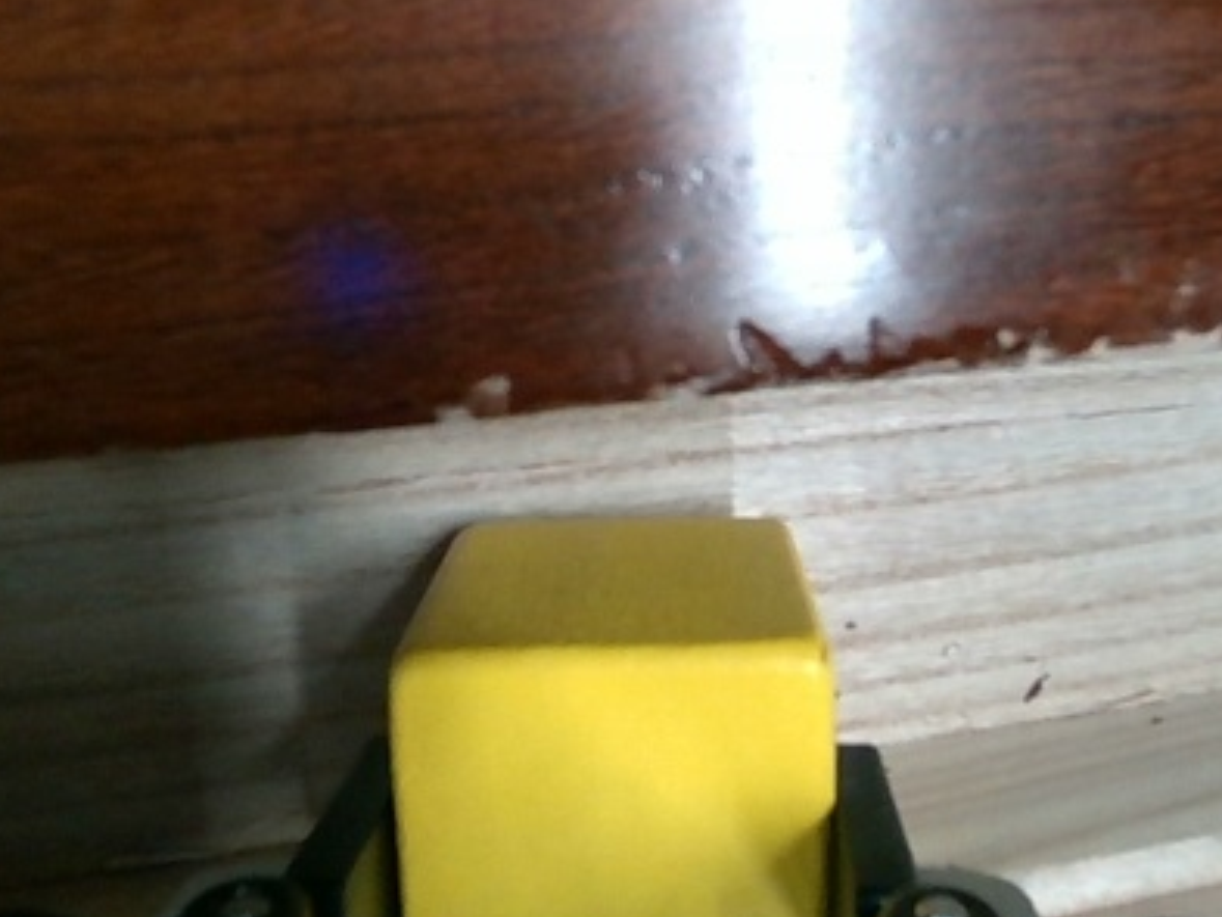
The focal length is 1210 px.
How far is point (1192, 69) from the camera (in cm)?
10.0
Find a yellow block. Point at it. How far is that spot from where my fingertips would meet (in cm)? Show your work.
Where the fingertips would meet: pixel (631, 809), depth ≈ 16.4 cm
Yellow block: pixel (611, 685), depth ≈ 13.1 cm
Ahead = object depth - fingertip depth = 13.1 - 16.4 = -3.3 cm
Right of the fingertips ≈ 0.0 cm
Down from the fingertips ≈ -2.6 cm
Distance = √(ahead² + right² + down²) = √((-3.3)² + 0.0² + (-2.6)²) = 4.2 cm
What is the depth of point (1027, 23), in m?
0.096
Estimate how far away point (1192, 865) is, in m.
0.175
